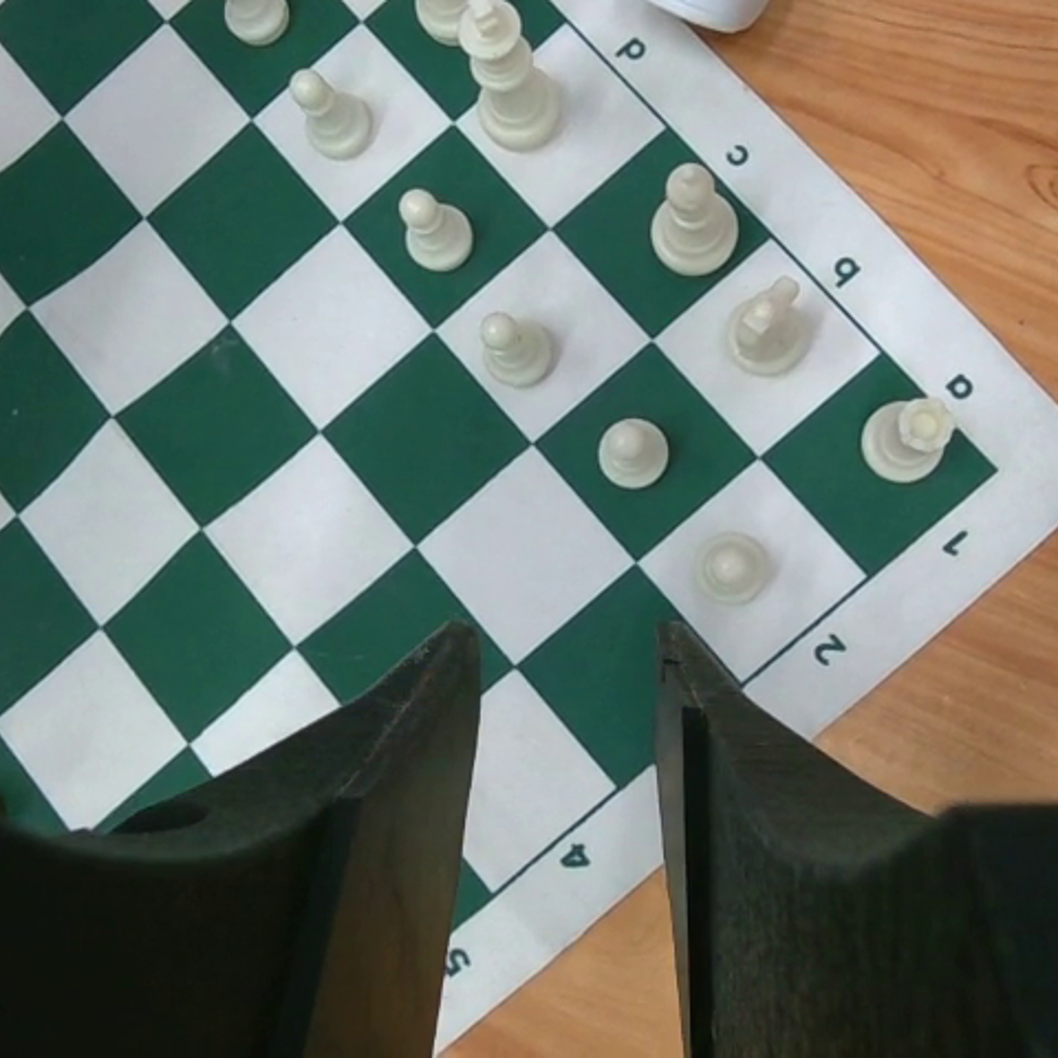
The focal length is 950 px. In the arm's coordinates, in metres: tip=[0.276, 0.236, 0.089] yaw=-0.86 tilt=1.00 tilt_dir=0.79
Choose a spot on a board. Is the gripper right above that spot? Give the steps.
Board: at (82, 347)
Going straight down, the gripper lands at: (612, 646)
Offset right in the picture ≈ -0.135 m
Offset up in the picture ≈ 0.075 m
Picture right, in the arm's axes = (cos(yaw), sin(yaw)) = (cos(-0.86), sin(-0.86)) = (0.652, -0.758)
Picture up, in the arm's axes = (-sin(yaw), cos(yaw)) = (0.758, 0.652)
Move = offset right * picture right + offset up * picture up = -0.135 * (0.652, -0.758) + 0.075 * (0.758, 0.652) = (-0.031, 0.151) m
Target = tip + move = (0.276, 0.236) + (-0.031, 0.151) = (0.245, 0.387) m
Length of the move = sqrt((-0.031)^2 + 0.151^2) = 0.154 m
Lined up (within 0.02 m)? 0.154 >= 0.02, so no
